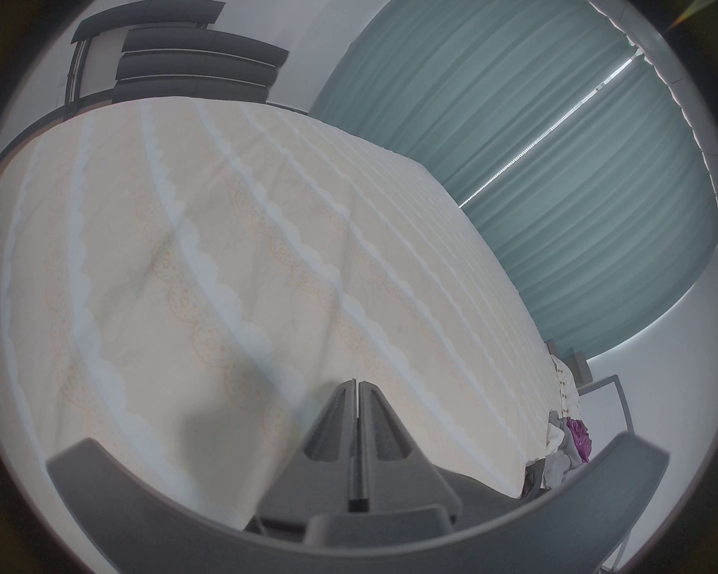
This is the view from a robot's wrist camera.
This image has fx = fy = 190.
Pixel (x=431, y=386) is at a depth of 16 cm.
The distance from the camera to pixel (x=299, y=400) is 10 cm.
The distance from the camera to pixel (x=384, y=309) comes out to 18 cm.
